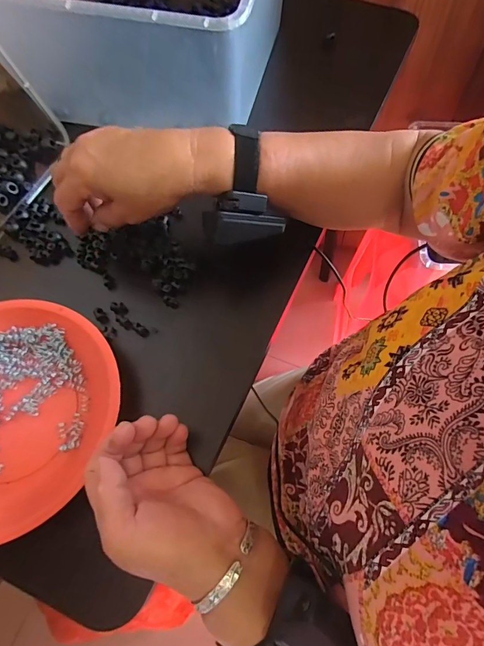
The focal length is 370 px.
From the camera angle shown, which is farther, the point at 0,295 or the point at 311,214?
the point at 0,295

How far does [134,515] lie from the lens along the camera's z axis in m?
0.235

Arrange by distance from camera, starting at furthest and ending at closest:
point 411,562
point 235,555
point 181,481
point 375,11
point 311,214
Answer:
point 375,11, point 311,214, point 181,481, point 235,555, point 411,562

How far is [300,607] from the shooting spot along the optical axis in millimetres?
196

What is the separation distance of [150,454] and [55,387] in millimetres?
113

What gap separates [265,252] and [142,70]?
0.214 metres

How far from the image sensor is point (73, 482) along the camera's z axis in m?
0.306

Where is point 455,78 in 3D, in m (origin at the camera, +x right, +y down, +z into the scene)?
(0.417, -0.465, 0.696)

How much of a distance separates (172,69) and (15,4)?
0.128 metres

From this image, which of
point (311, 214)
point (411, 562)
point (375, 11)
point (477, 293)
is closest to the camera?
point (411, 562)

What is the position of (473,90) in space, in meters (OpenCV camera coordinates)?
(0.463, -0.454, 0.709)

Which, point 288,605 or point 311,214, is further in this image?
point 311,214

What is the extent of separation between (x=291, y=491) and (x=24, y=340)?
284 mm

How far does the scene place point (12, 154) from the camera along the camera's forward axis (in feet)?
1.498

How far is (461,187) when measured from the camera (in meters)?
0.251

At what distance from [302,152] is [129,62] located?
20.1cm

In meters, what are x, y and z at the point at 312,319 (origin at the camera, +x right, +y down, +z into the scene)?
(0.236, -0.003, 1.178)

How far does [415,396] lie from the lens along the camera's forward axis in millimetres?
201

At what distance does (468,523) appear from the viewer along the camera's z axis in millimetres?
153

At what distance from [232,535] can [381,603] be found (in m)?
0.101

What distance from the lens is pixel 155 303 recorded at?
0.383 m

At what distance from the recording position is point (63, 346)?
36.0 centimetres
